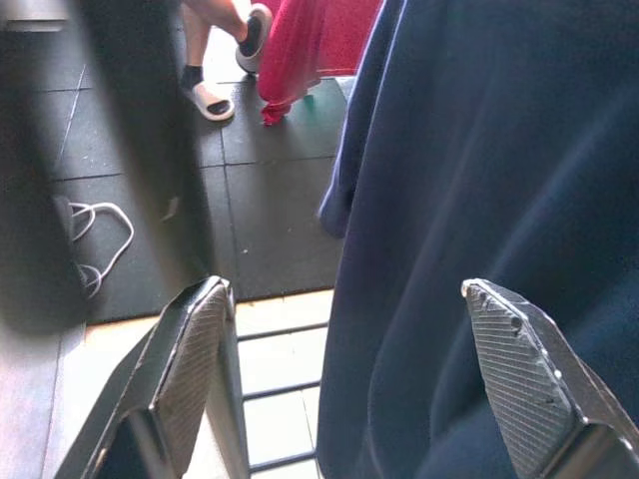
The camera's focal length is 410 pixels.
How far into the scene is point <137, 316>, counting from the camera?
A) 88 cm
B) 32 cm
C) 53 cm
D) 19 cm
A) 88 cm
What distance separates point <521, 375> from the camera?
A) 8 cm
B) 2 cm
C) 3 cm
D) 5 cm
A) 8 cm
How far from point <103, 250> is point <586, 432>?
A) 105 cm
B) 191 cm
A) 105 cm
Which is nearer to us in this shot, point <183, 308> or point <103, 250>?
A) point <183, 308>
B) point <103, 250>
A) point <183, 308>
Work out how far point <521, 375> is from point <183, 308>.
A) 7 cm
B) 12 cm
A) 7 cm
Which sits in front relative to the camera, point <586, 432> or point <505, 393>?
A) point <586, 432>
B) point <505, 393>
A) point <586, 432>
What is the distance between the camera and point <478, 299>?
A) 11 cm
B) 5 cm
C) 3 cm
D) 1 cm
A) 11 cm
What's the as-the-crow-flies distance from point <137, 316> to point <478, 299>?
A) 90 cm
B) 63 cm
A) 90 cm
